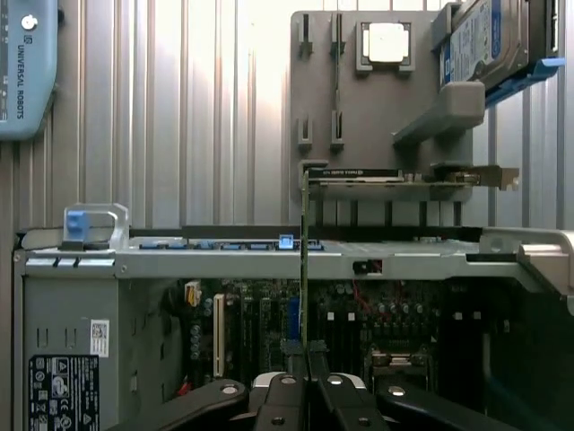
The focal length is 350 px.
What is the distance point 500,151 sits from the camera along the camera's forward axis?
0.408 metres

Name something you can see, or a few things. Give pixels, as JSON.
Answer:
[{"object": "ram", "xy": [305, 260]}]

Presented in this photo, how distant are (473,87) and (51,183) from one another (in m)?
0.444

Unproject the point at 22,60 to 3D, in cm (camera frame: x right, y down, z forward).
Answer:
(-28.7, -17.3, 38.0)

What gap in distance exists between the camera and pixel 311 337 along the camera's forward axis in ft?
1.270

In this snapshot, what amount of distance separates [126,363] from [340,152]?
290 millimetres

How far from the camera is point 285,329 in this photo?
0.390 metres

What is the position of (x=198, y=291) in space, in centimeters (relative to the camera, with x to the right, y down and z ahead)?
(-9.4, 7.7, 37.9)

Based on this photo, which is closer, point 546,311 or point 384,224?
point 546,311

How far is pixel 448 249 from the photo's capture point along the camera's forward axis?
0.286 metres

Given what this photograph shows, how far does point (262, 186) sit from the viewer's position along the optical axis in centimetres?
40.8

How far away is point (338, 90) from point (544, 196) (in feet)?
0.889

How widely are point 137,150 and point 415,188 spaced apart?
0.323 metres

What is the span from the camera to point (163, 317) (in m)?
0.336

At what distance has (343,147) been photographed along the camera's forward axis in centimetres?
39.8

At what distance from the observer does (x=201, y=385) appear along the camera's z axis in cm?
37.7

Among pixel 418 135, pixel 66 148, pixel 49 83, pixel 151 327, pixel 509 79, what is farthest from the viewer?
pixel 66 148

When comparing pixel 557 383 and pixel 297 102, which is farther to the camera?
pixel 297 102
